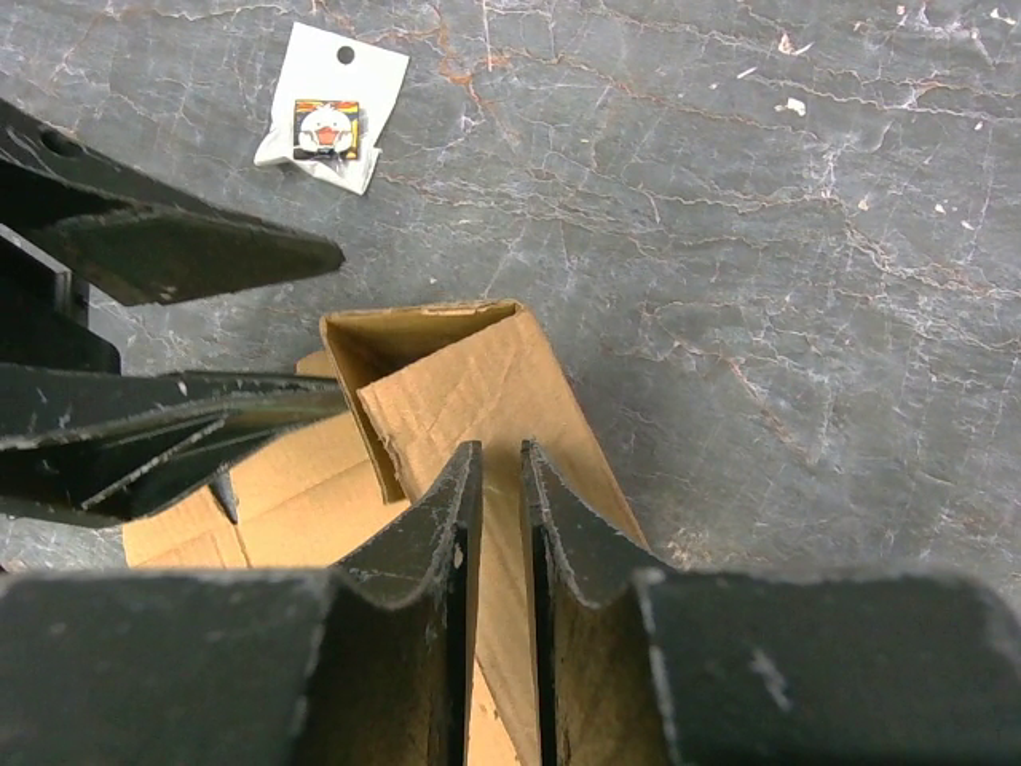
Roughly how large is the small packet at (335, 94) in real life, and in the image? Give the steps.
Actual size ~ 6.2 cm
Endpoints: (312, 175), (352, 40)
Size in pixels = sqrt((352 - 312)**2 + (175 - 40)**2) = 141 px
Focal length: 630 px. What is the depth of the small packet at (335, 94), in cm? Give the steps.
Depth = focal length * actual size / size in pixels = 630 * 6.2 / 141 = 27.7 cm
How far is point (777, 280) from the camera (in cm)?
23.2
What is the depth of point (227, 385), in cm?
16.4
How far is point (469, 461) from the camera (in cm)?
13.1
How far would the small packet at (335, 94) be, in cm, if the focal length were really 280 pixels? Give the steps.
Depth = focal length * actual size / size in pixels = 280 * 6.2 / 141 = 12.3 cm
